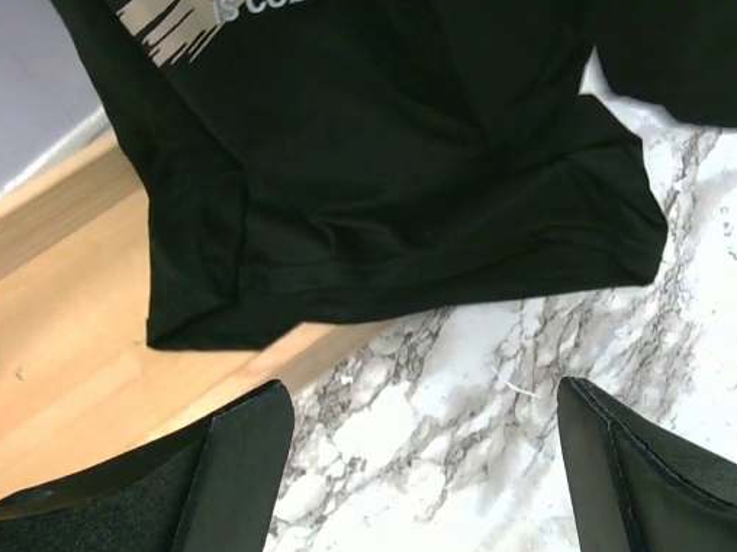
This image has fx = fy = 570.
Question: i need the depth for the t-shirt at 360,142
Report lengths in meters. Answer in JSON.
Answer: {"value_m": 0.345}

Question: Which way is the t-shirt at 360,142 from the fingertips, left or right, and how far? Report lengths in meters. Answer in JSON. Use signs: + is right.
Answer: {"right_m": -0.046}

